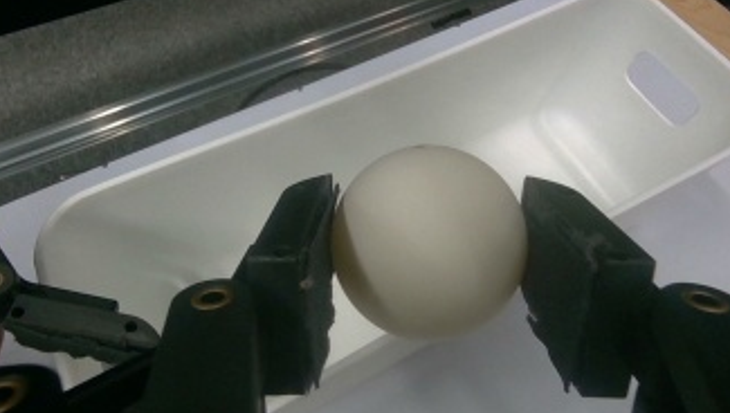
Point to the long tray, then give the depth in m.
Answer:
(623, 28), 0.236 m

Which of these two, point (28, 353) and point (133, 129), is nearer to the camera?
point (28, 353)

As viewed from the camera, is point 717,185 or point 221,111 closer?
point 717,185

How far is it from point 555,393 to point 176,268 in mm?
193

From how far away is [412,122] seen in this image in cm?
24.0

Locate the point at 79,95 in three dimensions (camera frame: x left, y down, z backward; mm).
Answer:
(663, -259, -1142)

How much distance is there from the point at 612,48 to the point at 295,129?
172 mm

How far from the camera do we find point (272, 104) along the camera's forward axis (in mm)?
316

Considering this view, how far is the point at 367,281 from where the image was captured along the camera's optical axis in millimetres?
91

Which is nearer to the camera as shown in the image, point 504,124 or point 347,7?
point 504,124

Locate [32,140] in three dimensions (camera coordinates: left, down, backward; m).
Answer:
(0.729, -0.146, -1.083)

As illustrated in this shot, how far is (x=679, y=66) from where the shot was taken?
0.219m

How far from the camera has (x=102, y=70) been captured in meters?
1.170

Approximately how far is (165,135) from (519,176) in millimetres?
1044

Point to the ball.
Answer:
[430, 239]

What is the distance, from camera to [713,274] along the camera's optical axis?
26.0 cm

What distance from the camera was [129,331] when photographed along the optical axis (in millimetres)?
136

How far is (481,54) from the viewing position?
21.9 cm

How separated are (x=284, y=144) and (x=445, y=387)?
138 mm
